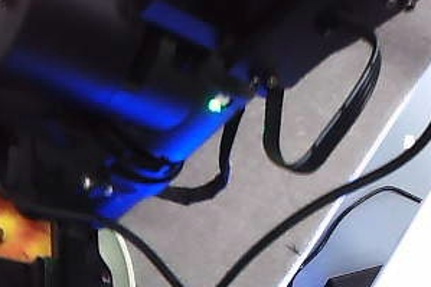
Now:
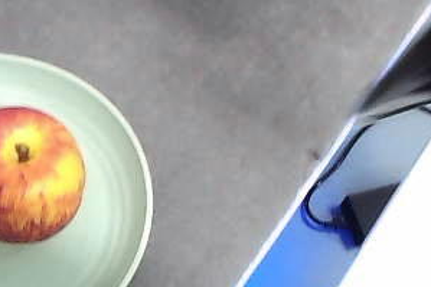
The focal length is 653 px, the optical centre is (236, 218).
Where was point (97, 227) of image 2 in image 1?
out of view
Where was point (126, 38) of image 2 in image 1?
hidden
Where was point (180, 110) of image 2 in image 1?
[164, 206]
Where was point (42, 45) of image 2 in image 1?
hidden
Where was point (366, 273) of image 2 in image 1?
out of view
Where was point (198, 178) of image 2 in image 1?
[180, 272]
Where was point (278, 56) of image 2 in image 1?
[258, 155]
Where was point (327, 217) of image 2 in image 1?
out of view
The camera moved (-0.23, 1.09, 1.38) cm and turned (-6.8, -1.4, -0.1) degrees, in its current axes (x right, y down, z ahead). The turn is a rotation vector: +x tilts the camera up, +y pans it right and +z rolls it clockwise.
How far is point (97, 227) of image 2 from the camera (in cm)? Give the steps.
Same point in image 1: out of view, so can't triangulate
Depth by eye ≈ 40.3 cm
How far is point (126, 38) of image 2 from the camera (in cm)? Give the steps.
Same point in image 1: hidden, so can't triangulate
Depth by eye ≈ 45.9 cm
